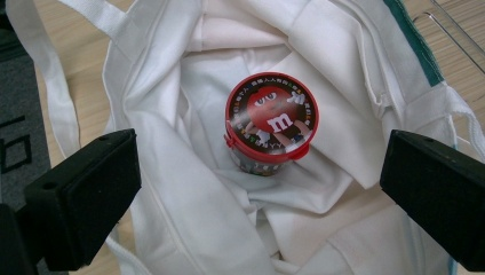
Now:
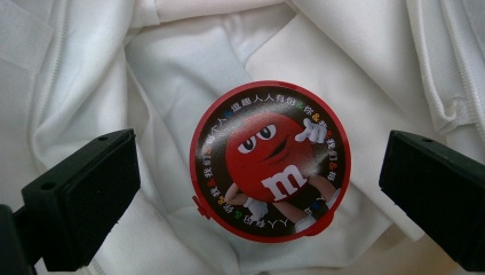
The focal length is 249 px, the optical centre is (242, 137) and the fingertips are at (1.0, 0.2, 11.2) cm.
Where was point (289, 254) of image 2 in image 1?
[282, 193]
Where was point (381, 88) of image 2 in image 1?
[346, 99]
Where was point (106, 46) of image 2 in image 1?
[173, 55]
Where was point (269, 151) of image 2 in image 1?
[272, 105]
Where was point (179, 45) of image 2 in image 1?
[212, 65]
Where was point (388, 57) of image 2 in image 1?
[347, 76]
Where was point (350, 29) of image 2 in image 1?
[324, 58]
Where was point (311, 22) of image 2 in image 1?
[300, 55]
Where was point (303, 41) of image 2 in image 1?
[295, 69]
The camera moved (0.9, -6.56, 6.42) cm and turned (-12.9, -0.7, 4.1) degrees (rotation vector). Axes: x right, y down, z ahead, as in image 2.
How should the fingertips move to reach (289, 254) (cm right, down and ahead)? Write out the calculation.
In image 1: (282, 193)
Lens distortion: small
Without the rotation = (282, 193) rotated by (12.9, 0.7, -4.1) degrees = (286, 133)
Parallax in y = 133 - 254 = -121 px
Pixels from centre = 133 - 137 = -4 px
Depth = (focal length · move down - pixels from centre · move ahead) / parallax = (249 · (-6.56) - (-4) · 6.42) / (-121) = (-1633.44 - (-25.68)) / (-121) = -1607.76 / (-121) = 13.3 cm
Right of the camera = (x - centre x) · depth / focal length = (289 - 242) · 13.3 / 249 = 2.5 cm
Down from the camera = (y - centre y) · depth / focal length = (254 - 137) · 13.3 / 249 = 6.2 cm
From the fingertips = (right, down, depth) - fingertips = (2.5, 6.2, 13.3) - (1.0, 0.2, 11.2) = (1.5, 6.0, 2.1) cm
If I closed now, would that point be between the fingertips? no
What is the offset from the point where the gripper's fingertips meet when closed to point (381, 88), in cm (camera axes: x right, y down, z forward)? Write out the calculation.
In image 1: (346, 99)
Lens distortion: small
Without the rotation = (346, 99) rotated by (12.9, 0.7, -4.1) degrees = (351, 30)
Parallax in y = 30 - 88 = -58 px
Pixels from centre = 30 - 137 = -107 px
Depth = (focal length · move down - pixels from centre · move ahead) / parallax = (249 · (-6.56) - (-107) · 6.42) / (-58) = (-1633.44 - (-686.94)) / (-58) = -946.5 / (-58) = 16.3 cm
Right of the camera = (x - centre x) · depth / focal length = (381 - 242) · 16.3 / 249 = 9.1 cm
Down from the camera = (y - centre y) · depth / focal length = (88 - 137) · 16.3 / 249 = -3.2 cm
From the fingertips = (right, down, depth) - fingertips = (9.1, -3.2, 16.3) - (1.0, 0.2, 11.2) = (8.1, -3.4, 5.1) cm
If I closed now, would that point be between the fingertips? no
